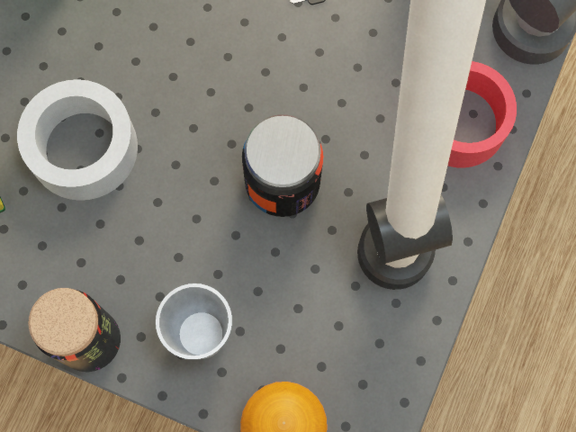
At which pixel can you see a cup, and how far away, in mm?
(193, 321), 965 mm

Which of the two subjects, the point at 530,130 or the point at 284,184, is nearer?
the point at 284,184

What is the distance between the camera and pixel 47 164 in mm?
958

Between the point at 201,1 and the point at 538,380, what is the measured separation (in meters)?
1.01

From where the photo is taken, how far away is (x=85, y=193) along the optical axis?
0.98 meters

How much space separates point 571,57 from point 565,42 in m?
0.93

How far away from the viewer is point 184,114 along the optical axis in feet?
3.36

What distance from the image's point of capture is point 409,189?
0.76 metres

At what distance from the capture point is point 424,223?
822 mm

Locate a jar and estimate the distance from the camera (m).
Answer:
[283,165], 0.903 m

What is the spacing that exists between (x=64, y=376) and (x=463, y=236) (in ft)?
3.19

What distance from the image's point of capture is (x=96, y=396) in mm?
1731

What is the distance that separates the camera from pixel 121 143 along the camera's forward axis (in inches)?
37.96

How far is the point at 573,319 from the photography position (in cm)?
177.1

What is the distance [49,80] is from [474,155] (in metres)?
0.44

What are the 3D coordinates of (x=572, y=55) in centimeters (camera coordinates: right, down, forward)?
(54.5, -30.7, 190.0)

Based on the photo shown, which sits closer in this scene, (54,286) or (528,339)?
(54,286)

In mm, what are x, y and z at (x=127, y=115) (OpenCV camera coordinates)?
(-157, -98, 972)
